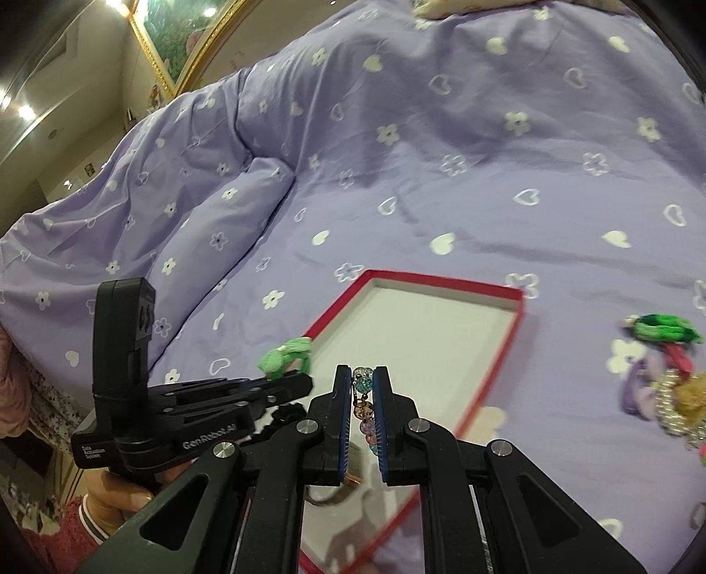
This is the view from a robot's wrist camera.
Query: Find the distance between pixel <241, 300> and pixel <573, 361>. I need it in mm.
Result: 525 mm
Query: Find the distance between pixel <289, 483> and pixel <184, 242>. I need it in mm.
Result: 677 mm
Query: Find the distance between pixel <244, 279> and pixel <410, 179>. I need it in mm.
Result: 393 mm
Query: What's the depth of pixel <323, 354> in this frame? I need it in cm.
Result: 31.7 cm
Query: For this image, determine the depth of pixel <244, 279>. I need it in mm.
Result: 551 mm
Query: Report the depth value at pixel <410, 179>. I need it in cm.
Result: 43.4 cm
